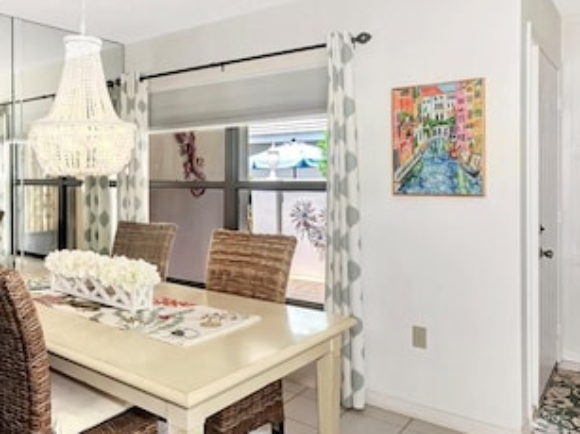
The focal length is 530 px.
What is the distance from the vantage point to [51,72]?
11.7 feet

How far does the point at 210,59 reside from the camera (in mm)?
3679

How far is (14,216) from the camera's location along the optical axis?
11.7 ft

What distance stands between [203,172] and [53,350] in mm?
2437

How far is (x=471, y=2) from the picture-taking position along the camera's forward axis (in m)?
2.84

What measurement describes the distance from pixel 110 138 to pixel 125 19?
1.70 m

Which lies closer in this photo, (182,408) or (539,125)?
(182,408)

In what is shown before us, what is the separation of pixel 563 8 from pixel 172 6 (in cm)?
255

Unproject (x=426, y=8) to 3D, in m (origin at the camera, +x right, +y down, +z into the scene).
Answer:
(0.69, -1.11, 2.96)

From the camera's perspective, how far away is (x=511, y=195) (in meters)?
2.85

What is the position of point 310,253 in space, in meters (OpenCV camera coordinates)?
(0.11, 0.24, 3.80)

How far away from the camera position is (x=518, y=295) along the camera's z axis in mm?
2875

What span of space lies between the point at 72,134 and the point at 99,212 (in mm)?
2117

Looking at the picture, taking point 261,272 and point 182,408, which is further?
point 261,272

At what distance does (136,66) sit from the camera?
409 centimetres

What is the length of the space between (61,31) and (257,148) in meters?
1.71

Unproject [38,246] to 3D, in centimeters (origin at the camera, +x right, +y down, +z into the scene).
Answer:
(-192, 23, 382)

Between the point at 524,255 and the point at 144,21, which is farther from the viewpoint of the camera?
the point at 144,21

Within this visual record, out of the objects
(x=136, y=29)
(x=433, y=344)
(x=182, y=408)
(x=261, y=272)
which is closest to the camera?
(x=182, y=408)

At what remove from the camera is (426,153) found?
120 inches

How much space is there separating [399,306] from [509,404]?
2.14 ft

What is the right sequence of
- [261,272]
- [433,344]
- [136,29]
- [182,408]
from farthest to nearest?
[136,29], [433,344], [261,272], [182,408]

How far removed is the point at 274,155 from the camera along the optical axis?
3700 mm
